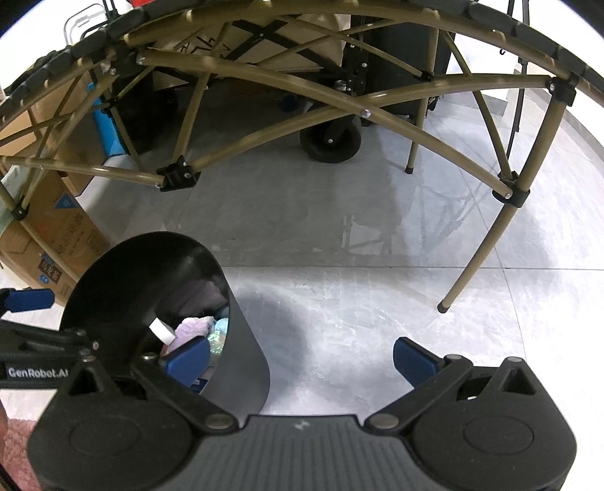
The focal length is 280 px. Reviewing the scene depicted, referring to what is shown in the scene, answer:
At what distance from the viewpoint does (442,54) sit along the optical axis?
576 millimetres

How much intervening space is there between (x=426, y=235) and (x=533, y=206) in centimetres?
47.6

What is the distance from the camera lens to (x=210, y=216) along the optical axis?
0.677 metres

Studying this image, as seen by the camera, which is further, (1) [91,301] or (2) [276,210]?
(2) [276,210]

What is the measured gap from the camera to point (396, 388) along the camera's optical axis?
0.443m

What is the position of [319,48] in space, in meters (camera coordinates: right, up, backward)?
(0.039, 0.546, -0.524)

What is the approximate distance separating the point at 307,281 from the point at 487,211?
0.551 m

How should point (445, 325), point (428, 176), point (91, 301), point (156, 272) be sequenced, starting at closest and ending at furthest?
1. point (91, 301)
2. point (156, 272)
3. point (445, 325)
4. point (428, 176)

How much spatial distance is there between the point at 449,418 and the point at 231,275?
563 millimetres

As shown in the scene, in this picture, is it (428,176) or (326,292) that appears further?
(428,176)

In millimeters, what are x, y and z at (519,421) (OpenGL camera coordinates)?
(51, -35, -44)

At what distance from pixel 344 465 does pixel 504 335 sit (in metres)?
0.605

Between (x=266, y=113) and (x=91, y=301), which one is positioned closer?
(x=91, y=301)

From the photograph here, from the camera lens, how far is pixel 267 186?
2.366 feet

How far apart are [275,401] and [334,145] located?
0.638 meters

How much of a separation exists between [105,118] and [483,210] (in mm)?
1335

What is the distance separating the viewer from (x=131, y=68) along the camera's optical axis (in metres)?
0.159

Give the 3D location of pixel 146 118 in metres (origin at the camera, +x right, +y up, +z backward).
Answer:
(-0.515, 0.502, -0.713)

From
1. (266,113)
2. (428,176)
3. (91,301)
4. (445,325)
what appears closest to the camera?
(91,301)

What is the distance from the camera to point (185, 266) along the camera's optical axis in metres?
0.337

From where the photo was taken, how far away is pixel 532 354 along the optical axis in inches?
17.32

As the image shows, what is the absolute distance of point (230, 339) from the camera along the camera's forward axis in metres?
0.228

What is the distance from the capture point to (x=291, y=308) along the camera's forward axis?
1.762 feet
